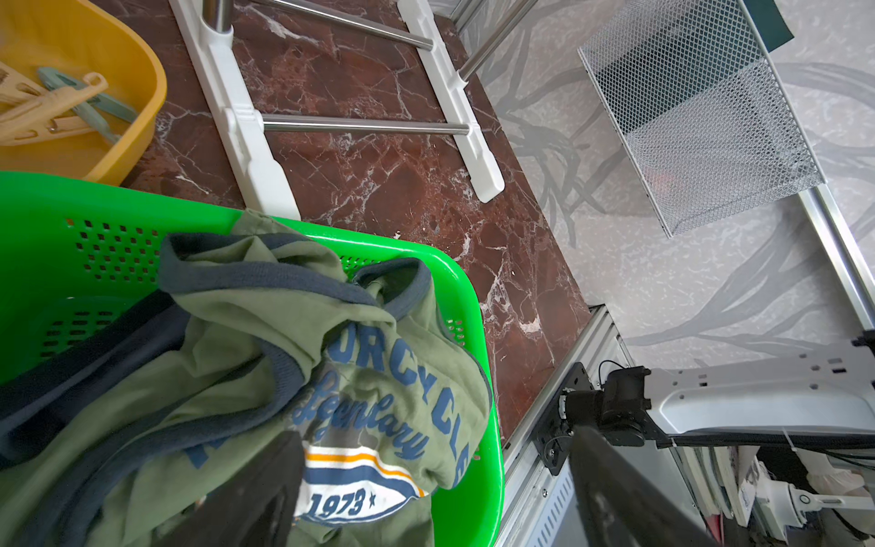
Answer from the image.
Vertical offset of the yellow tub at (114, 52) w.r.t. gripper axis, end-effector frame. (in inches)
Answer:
Up 4.9 inches.
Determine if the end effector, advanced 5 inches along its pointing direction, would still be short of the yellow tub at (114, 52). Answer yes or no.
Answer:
Yes.
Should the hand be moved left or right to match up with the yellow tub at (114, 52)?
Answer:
Left.
